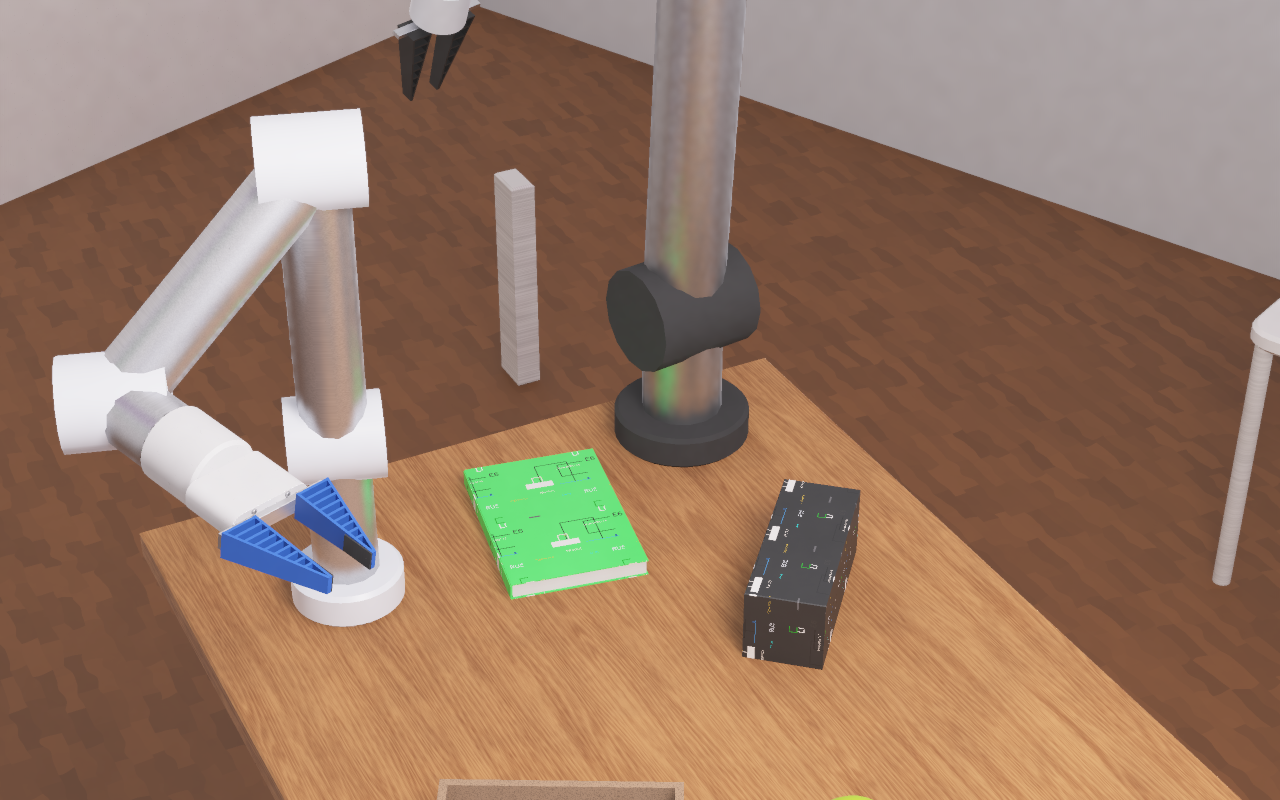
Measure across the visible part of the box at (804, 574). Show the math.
Actual size: about 8.6 cm
Endpoints: (756, 560), (845, 586)
Size in pixels = sqrt((845 - 756)^2 + (586 - 560)^2) = 93 px
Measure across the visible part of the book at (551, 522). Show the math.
Actual size: about 13.7 cm
Endpoints: (485, 535), (622, 510)
Size in pixels = sqrt((622 - 485)^2 + (535 - 510)^2) = 139 px
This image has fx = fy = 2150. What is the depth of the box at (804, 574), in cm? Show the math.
Depth = focal length * actual size / size in pixels = 2150 * 8.6 / 93 = 198.8 cm
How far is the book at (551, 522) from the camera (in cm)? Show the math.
Depth = focal length * actual size / size in pixels = 2150 * 13.7 / 139 = 211.9 cm
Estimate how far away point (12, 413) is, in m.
3.760
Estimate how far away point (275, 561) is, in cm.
160.1
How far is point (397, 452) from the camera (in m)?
3.658
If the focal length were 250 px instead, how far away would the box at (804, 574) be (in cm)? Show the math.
Depth = focal length * actual size / size in pixels = 250 * 8.6 / 93 = 23.1 cm
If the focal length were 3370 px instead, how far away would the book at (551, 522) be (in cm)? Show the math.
Depth = focal length * actual size / size in pixels = 3370 * 13.7 / 139 = 332.2 cm
